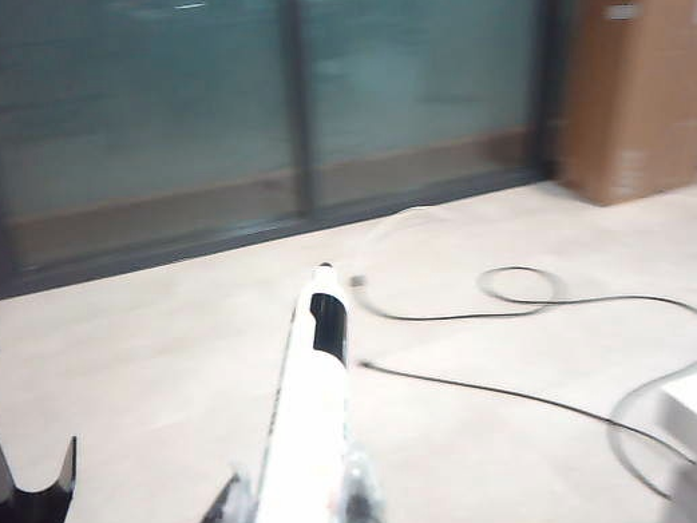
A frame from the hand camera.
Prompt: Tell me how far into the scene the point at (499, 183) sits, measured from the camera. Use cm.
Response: 274

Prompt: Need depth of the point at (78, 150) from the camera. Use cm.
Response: 207

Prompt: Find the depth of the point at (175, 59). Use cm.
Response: 206

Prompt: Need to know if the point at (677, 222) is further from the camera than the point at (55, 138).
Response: Yes

